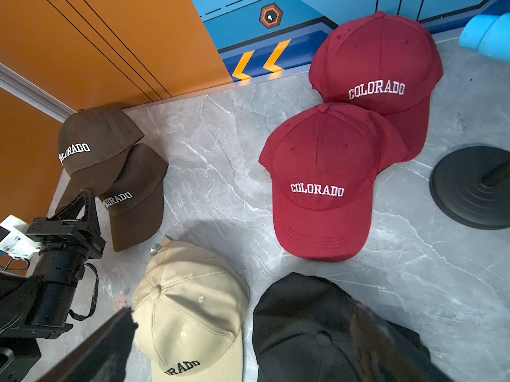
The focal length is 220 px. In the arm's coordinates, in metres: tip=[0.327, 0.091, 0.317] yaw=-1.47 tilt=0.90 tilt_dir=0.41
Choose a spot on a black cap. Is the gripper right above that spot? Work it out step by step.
Black cap: pixel (329, 350)
Where the gripper would land: (306, 300)
Error right in the image: about 0.022 m
Error up in the image: about -0.045 m
Image right, in the arm's axes = (cos(yaw), sin(yaw)) = (cos(-1.47), sin(-1.47)) = (0.101, -0.995)
Image up, in the arm's axes = (-sin(yaw), cos(yaw)) = (0.995, 0.101)
Move = error right * image right + error up * image up = 0.022 * (0.101, -0.995) + (-0.045) * (0.995, 0.101) = (-0.043, -0.026) m
New position = tip + move = (0.327, 0.091) + (-0.043, -0.026) = (0.284, 0.065) m
Distance to move = sqrt((-0.043)^2 + (-0.026)^2) = 0.050 m
Lined up (within 0.02 m)? 0.050 >= 0.02, so no
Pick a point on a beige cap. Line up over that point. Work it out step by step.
Beige cap: pixel (191, 296)
Where the gripper would land: (306, 300)
Error right in the image: about -0.160 m
Error up in the image: about 0.003 m
Image right, in the arm's axes = (cos(yaw), sin(yaw)) = (cos(-1.47), sin(-1.47)) = (0.101, -0.995)
Image up, in the arm's axes = (-sin(yaw), cos(yaw)) = (0.995, 0.101)
Move = error right * image right + error up * image up = -0.160 * (0.101, -0.995) + 0.003 * (0.995, 0.101) = (-0.013, 0.160) m
New position = tip + move = (0.327, 0.091) + (-0.013, 0.160) = (0.314, 0.251) m
Distance to move = sqrt((-0.013)^2 + 0.160^2) = 0.161 m
Lined up already (within 0.02 m)? 0.161 >= 0.02, so no
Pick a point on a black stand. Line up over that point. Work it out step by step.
Black stand: pixel (485, 185)
Where the gripper would land: (306, 300)
Error right in the image: about 0.245 m
Error up in the image: about 0.136 m
Image right, in the arm's axes = (cos(yaw), sin(yaw)) = (cos(-1.47), sin(-1.47)) = (0.101, -0.995)
Image up, in the arm's axes = (-sin(yaw), cos(yaw)) = (0.995, 0.101)
Move = error right * image right + error up * image up = 0.245 * (0.101, -0.995) + 0.136 * (0.995, 0.101) = (0.160, -0.230) m
New position = tip + move = (0.327, 0.091) + (0.160, -0.230) = (0.487, -0.139) m
Distance to move = sqrt(0.160^2 + (-0.230)^2) = 0.280 m
Lined up already (within 0.02 m)? 0.280 >= 0.02, so no
